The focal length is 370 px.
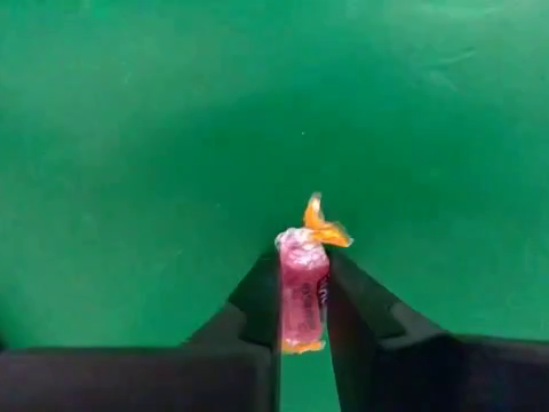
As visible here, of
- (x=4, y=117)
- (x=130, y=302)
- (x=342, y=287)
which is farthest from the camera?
(x=130, y=302)

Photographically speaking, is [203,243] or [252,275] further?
[203,243]

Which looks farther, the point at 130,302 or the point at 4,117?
the point at 130,302

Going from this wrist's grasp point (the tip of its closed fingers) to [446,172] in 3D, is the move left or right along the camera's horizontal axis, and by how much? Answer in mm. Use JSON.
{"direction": "right", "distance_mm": 37}

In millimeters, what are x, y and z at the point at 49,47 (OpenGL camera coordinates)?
(-57, 40, -92)

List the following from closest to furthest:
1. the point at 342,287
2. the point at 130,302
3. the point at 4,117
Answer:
the point at 342,287 < the point at 4,117 < the point at 130,302

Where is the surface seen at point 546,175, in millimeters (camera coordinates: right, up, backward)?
(70, 8, -96)

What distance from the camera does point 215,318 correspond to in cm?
6.7

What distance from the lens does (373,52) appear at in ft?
0.284

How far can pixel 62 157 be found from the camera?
106 mm

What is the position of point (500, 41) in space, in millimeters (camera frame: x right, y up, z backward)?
(51, 37, -83)

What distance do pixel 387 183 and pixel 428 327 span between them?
45 millimetres

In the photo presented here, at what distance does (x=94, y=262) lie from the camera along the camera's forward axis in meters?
0.124

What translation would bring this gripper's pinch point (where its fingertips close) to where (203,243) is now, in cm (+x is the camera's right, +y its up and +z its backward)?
(-3.0, 0.9, -0.5)

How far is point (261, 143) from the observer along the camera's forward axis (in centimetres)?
9.8

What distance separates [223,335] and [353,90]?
6.3 cm

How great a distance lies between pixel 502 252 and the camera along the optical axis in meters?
0.108

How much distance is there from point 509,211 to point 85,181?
0.397ft

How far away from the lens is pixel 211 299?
124mm

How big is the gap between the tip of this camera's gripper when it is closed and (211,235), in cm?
3.0

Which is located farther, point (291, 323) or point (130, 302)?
point (130, 302)

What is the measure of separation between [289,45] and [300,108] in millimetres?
15

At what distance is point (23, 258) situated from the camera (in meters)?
0.124

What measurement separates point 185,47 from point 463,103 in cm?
6.9

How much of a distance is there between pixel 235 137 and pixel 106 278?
7.0 cm

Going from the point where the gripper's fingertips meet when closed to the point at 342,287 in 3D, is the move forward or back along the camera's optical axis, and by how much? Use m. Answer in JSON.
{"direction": "back", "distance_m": 0.028}

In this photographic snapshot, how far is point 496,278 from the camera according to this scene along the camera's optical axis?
11.1 centimetres
